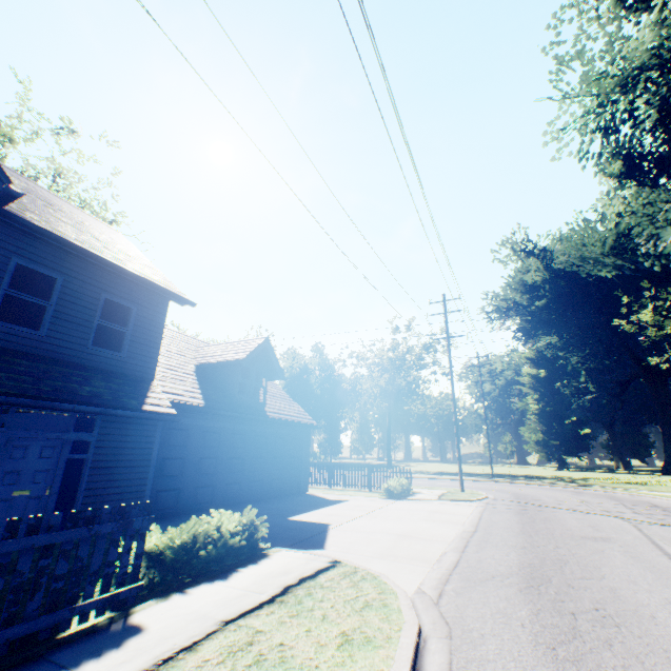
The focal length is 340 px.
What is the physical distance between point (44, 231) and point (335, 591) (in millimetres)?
9709

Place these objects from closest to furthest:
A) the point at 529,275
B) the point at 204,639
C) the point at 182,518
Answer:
the point at 204,639
the point at 182,518
the point at 529,275

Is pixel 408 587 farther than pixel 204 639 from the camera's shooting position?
Yes

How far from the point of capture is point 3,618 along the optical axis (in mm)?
3323

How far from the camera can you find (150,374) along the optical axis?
10374 millimetres

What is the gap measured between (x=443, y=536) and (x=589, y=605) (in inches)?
159

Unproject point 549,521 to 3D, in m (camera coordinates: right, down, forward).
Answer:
(6.84, 5.98, 10.81)

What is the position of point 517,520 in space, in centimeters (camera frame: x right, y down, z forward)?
(587, 599, 1087)

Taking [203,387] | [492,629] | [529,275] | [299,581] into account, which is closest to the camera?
[492,629]

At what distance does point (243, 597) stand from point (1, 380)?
614cm

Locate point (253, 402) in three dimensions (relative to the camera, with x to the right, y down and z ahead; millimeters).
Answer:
(-3653, 2997, 14914)

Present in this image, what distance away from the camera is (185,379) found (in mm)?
12779

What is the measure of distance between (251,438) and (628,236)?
92.3 ft

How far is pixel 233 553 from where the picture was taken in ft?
20.3

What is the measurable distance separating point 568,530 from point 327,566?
7.91m

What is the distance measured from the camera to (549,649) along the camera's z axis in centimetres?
368

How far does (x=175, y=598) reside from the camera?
454cm

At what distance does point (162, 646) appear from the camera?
3.44m

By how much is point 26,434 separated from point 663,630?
1146 cm

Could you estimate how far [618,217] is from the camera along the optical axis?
75.7 ft

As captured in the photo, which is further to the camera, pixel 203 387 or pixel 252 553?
pixel 203 387

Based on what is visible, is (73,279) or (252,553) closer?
(252,553)

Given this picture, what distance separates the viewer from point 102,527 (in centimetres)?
419
